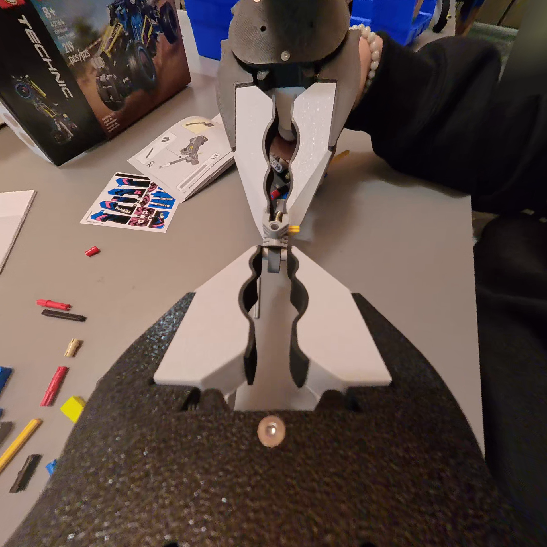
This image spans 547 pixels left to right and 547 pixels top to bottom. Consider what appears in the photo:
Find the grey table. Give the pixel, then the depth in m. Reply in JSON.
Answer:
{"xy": [370, 266], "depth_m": 0.218}

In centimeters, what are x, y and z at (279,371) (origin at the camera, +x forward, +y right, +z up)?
(16.7, 0.5, -7.1)

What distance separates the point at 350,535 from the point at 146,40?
45.3 cm

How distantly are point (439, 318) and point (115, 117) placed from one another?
424mm

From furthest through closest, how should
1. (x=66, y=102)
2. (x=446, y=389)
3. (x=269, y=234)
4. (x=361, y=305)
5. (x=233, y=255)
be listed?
(x=66, y=102) → (x=233, y=255) → (x=269, y=234) → (x=361, y=305) → (x=446, y=389)

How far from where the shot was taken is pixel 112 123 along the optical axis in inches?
11.37

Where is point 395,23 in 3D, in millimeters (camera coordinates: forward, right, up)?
(519, 275, 566)

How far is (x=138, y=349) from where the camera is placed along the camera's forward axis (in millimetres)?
72

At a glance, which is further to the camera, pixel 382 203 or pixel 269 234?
pixel 382 203

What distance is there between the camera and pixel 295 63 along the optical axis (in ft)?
0.467

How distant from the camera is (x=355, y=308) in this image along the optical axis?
89 millimetres

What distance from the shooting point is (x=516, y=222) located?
25.7cm

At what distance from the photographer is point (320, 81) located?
0.471 ft

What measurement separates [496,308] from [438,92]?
7.93 inches

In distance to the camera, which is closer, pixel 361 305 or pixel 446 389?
pixel 446 389

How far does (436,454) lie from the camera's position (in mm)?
50

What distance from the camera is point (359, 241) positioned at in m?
0.234

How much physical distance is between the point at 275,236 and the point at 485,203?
0.296 metres
